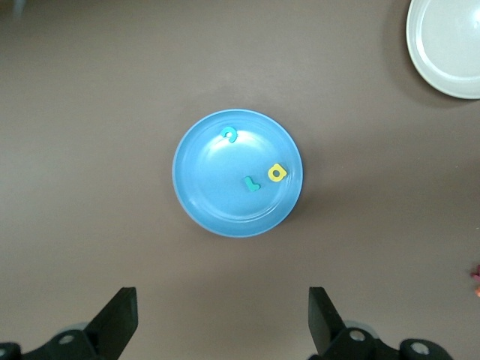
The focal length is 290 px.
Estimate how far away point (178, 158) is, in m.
0.446
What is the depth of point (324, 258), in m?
0.482
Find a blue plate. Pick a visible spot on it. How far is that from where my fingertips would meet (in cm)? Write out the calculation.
Where the fingertips would meet: at (224, 293), depth ≈ 16.4 cm
Blue plate: at (237, 172), depth ≈ 45.7 cm
Ahead = object depth - fingertip depth = 45.7 - 16.4 = 29.3 cm
Right of the fingertips ≈ 0.3 cm
Down from the fingertips ≈ -8.0 cm
Straight-line distance = √(ahead² + right² + down²) = √(29.3² + 0.3² + (-8.0)²) = 30.4 cm
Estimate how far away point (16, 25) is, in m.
0.444
